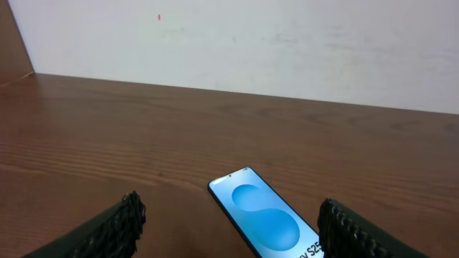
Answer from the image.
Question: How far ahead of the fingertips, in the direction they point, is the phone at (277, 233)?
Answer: 11.3 cm

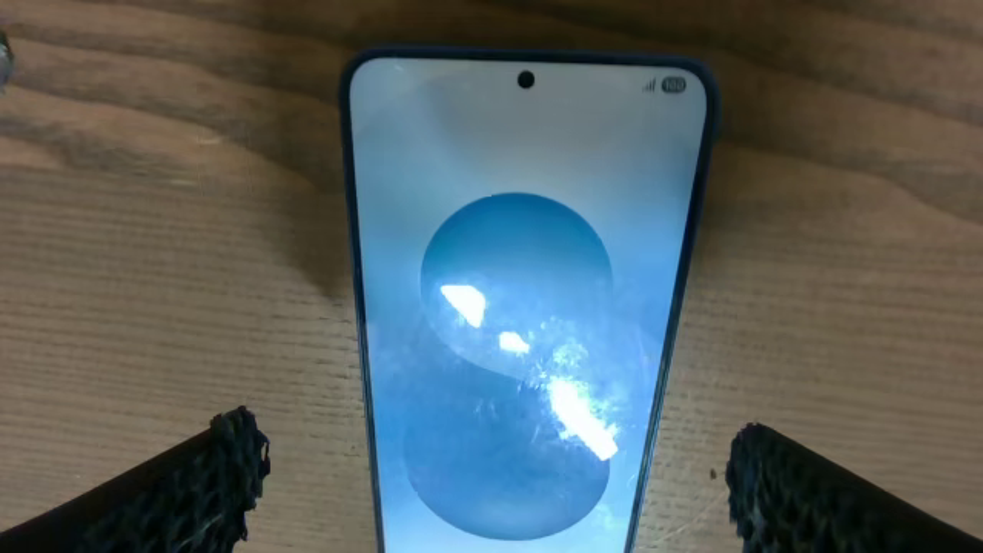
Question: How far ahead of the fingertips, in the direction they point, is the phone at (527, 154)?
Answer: 3.2 cm

